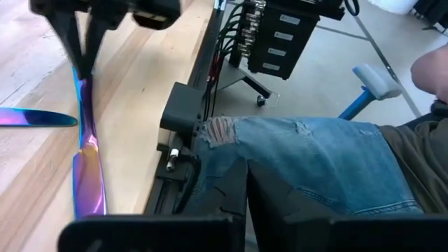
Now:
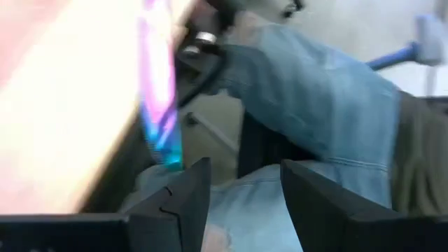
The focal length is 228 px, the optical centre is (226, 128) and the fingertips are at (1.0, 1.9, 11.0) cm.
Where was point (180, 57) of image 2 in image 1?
[164, 173]
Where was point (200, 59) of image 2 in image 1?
[177, 171]
